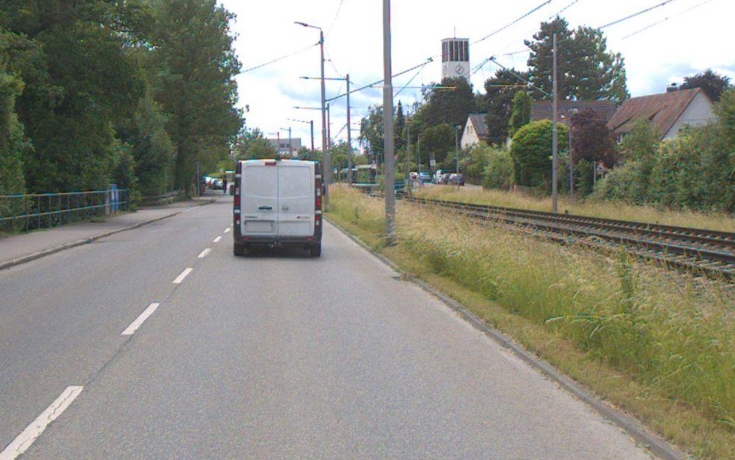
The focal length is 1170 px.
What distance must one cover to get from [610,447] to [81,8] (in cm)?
3867

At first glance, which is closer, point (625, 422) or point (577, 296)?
point (625, 422)

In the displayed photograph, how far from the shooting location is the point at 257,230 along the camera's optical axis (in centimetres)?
2324

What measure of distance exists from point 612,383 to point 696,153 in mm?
51493

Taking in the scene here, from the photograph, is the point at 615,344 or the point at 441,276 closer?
the point at 615,344

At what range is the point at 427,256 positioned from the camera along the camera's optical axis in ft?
63.9

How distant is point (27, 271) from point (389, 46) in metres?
9.29

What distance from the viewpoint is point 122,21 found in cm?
4691

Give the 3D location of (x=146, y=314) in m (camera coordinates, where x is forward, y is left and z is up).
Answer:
(13.59, 2.58, -0.94)

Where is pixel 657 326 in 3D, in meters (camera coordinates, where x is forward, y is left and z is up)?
(9.21, -2.24, -0.70)

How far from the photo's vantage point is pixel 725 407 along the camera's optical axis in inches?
298

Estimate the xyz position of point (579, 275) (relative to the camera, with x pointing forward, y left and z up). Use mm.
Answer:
(11310, -2014, -409)

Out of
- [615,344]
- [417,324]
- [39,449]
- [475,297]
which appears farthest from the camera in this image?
[475,297]

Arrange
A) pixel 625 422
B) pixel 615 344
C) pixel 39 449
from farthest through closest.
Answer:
pixel 615 344
pixel 625 422
pixel 39 449

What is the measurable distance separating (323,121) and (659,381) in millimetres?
49792

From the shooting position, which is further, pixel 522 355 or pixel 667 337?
pixel 522 355

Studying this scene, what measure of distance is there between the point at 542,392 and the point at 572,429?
4.60 feet

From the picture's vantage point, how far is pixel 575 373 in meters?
9.58

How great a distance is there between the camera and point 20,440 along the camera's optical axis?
6.96 meters

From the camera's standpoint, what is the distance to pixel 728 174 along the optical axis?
178 feet

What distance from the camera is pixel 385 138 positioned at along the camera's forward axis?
25874 millimetres

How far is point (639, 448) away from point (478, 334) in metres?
5.23

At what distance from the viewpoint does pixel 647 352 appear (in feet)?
30.3
